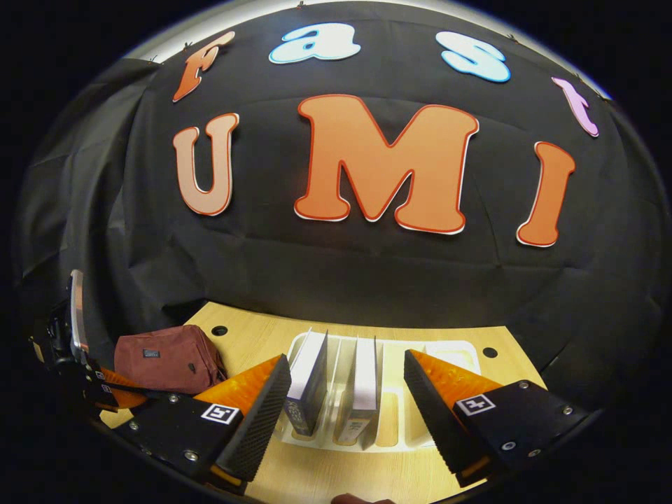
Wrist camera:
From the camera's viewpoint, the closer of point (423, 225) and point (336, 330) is point (423, 225).
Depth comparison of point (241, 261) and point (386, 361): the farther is point (241, 261).
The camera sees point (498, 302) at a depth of 52cm.
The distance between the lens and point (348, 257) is 52cm.
